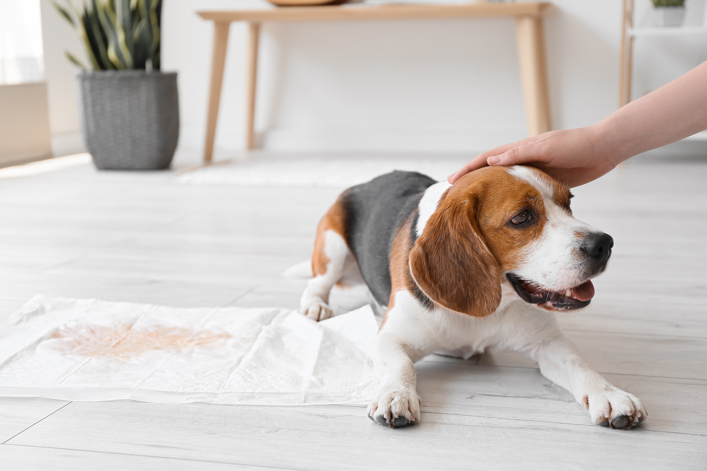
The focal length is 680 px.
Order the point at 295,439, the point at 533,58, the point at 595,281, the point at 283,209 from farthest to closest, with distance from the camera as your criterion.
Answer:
the point at 533,58 > the point at 283,209 > the point at 595,281 > the point at 295,439

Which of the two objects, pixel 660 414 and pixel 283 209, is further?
pixel 283 209

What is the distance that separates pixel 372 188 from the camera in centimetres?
193

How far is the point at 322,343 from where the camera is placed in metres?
1.60

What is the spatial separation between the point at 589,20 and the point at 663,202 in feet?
7.03

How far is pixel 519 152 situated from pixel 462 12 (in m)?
3.19

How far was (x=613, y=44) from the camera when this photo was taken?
4.90 meters

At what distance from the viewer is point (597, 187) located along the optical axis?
3766 millimetres

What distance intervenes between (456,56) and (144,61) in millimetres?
2317

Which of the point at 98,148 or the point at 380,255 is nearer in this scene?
the point at 380,255

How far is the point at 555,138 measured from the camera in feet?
4.93

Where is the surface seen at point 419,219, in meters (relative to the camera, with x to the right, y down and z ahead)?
(0.15, -0.04, 1.49)

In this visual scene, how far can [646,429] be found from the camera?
1.21m

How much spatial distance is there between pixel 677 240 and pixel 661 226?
21 cm

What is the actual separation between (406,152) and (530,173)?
157 inches

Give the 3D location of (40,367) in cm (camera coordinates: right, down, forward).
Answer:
(-67, 28, 146)

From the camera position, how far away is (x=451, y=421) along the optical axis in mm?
1259

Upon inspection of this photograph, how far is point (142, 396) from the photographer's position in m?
1.36

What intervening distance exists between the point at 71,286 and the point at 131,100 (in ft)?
8.74

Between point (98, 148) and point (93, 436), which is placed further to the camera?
point (98, 148)

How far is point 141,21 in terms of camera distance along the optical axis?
443 cm

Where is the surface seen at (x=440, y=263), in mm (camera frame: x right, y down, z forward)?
(169, 54, 1314)

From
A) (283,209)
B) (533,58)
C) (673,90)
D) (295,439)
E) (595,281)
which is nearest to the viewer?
(295,439)
